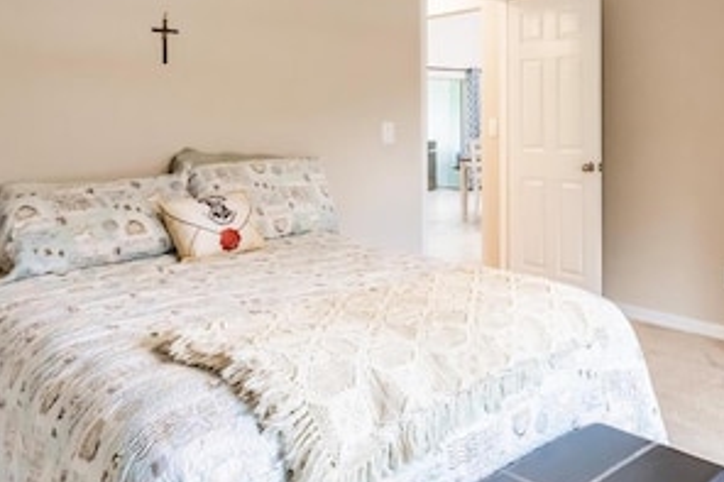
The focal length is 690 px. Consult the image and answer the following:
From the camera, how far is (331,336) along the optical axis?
174cm

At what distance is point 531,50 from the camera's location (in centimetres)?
438

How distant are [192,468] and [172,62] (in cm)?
235

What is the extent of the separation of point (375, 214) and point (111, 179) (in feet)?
4.61

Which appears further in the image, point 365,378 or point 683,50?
point 683,50

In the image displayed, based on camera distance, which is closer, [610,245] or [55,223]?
[55,223]

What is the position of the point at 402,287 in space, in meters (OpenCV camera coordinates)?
(0.14, 0.13, 2.21)

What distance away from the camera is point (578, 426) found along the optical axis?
6.31 feet

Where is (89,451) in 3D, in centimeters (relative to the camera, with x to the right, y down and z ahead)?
(-49, 38, 154)

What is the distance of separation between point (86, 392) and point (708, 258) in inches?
131

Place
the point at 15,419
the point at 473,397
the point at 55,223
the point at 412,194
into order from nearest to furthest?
the point at 473,397
the point at 15,419
the point at 55,223
the point at 412,194

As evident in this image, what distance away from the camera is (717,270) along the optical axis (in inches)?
147

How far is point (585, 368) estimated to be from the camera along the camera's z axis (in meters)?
1.92

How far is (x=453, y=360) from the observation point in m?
1.67

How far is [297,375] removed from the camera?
5.03 feet

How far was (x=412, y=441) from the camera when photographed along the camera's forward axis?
1.55 metres

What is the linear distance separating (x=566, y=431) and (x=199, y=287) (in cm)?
124

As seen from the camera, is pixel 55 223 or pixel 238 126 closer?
pixel 55 223

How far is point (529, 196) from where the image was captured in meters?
4.59

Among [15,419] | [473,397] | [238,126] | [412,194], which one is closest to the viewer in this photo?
[473,397]

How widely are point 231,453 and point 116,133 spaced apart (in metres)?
2.16

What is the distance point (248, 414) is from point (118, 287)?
3.74 ft

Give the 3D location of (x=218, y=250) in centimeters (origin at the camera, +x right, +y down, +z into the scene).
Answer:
(-52, 2, 289)
